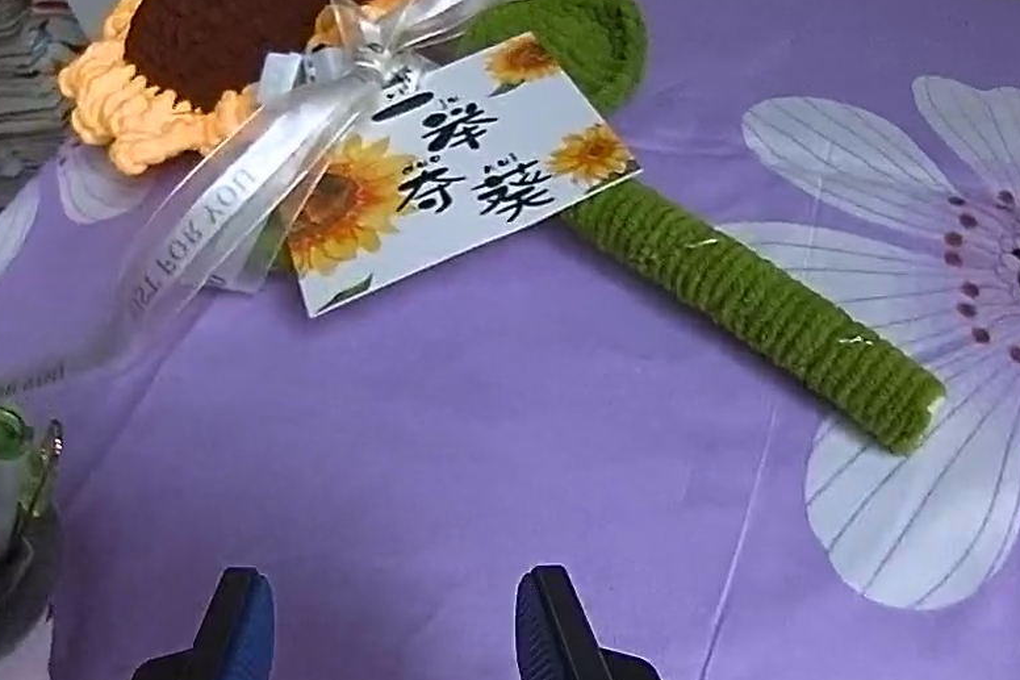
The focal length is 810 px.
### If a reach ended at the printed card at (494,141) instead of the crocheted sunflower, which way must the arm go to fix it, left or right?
Left.

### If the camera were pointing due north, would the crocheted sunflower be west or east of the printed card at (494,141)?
West.

